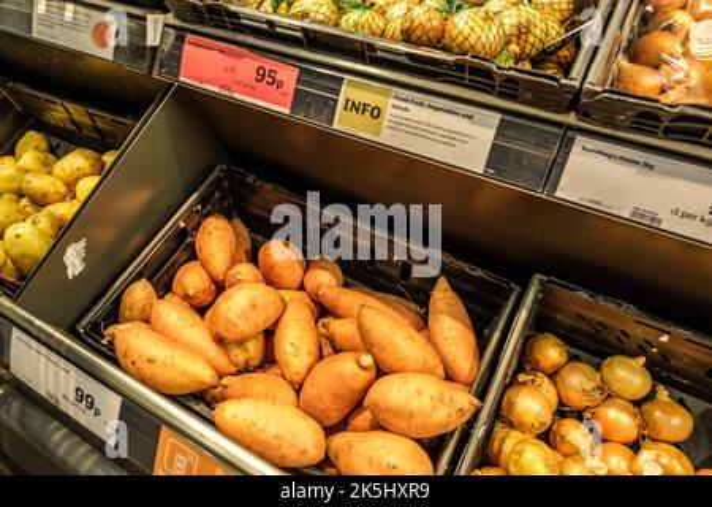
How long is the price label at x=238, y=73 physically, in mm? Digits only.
141
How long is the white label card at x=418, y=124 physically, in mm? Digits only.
170
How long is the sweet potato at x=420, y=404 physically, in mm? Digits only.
127
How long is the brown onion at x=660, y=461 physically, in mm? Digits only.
68
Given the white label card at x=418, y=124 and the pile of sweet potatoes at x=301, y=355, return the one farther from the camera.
pile of sweet potatoes
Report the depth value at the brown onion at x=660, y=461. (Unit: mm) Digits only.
809
